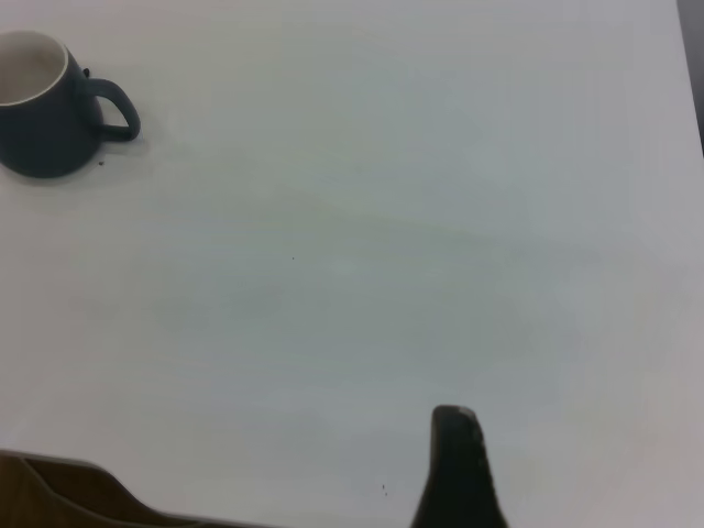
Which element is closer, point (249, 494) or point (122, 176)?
point (249, 494)

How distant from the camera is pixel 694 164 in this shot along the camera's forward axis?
0.583m

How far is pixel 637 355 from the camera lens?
496 millimetres

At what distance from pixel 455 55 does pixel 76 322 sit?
417 mm

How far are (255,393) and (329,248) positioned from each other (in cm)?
13.2

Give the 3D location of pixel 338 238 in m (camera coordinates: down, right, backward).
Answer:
(-0.026, -0.006, -0.542)

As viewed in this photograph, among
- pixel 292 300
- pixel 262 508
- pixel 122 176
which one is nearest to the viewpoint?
pixel 262 508

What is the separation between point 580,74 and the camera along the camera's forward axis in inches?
24.96

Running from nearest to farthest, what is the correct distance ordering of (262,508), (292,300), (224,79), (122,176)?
(262,508)
(292,300)
(122,176)
(224,79)

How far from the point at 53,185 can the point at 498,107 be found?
394 millimetres

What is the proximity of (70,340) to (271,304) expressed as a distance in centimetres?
14.8

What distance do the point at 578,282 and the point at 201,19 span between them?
43.4 cm

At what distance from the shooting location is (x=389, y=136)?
59.4cm

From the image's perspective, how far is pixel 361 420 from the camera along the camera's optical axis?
468mm

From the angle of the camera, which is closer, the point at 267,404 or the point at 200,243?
the point at 267,404

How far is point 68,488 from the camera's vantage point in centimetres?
44.4

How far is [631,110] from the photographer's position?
0.612 m

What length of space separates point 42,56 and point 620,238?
0.486 m

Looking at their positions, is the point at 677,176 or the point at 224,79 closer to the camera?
the point at 677,176

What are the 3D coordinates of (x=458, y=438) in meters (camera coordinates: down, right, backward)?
(0.028, 0.018, -0.110)

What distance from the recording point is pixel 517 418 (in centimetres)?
47.1

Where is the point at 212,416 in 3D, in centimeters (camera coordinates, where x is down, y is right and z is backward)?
(10.3, -9.3, -46.8)

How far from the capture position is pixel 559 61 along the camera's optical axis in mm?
642
